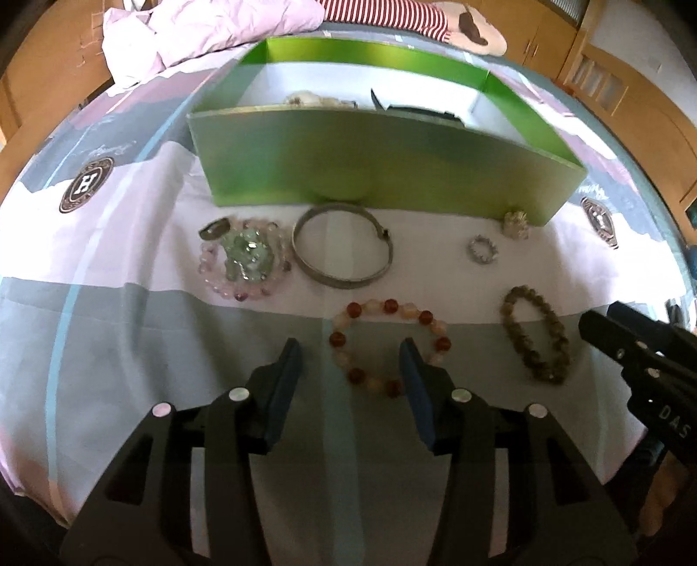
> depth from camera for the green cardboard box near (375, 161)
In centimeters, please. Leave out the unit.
14.0
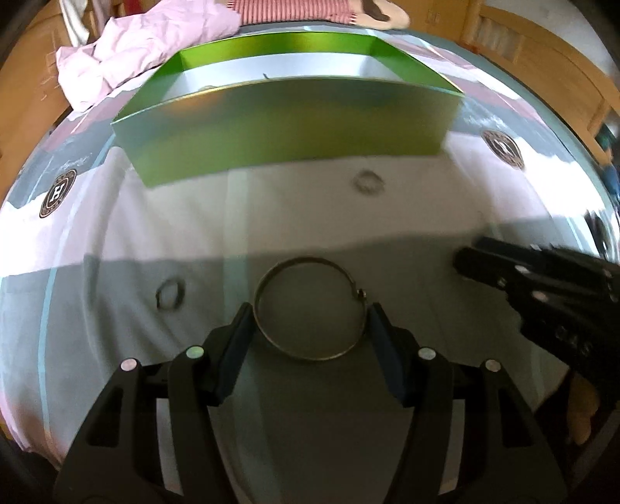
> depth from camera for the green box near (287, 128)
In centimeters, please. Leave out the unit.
15.3
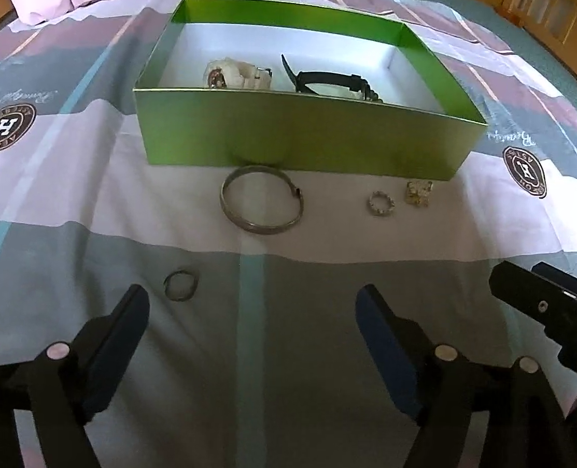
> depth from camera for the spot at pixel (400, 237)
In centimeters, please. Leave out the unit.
23.3
